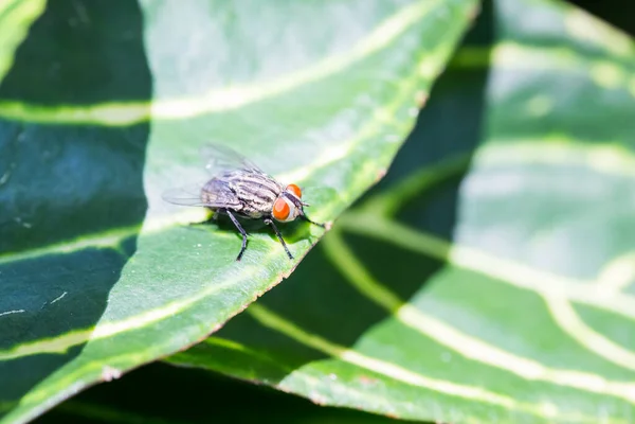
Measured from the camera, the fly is 7.9 centimetres away.
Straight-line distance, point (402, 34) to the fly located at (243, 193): 1.6 centimetres.
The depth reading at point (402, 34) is 7.9 centimetres.
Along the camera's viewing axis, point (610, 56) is 9.0 centimetres out.
